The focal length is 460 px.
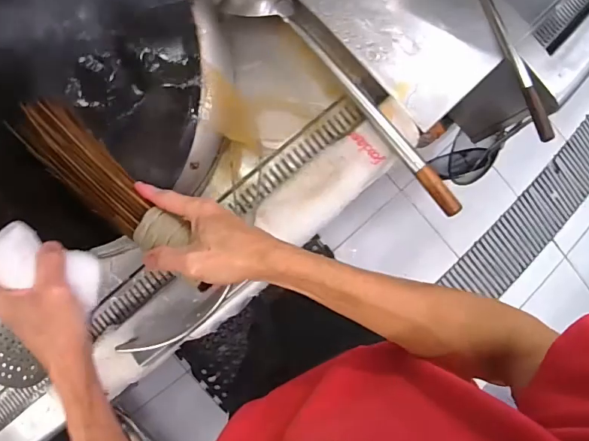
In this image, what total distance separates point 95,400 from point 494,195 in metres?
1.394

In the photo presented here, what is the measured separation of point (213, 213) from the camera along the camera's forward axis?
1.331 feet

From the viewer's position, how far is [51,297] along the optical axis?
317 millimetres

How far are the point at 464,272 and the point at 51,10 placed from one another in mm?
1412

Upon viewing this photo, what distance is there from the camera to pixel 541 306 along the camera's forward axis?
1.402m

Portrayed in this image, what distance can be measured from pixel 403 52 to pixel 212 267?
480 millimetres

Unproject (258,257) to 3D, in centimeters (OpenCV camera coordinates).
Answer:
(-3.0, 3.1, 38.7)

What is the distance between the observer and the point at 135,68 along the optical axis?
0.572m

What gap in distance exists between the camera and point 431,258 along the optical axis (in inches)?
58.16

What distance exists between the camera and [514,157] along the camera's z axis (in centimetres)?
138.6

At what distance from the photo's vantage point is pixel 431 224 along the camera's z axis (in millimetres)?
1449

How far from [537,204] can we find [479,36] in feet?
3.246

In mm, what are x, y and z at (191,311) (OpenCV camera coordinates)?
(-146, 132, 645)

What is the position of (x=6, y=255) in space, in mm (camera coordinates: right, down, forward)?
(-229, 35, 318)

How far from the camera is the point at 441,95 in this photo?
65.7 centimetres

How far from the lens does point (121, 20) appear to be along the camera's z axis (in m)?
0.539
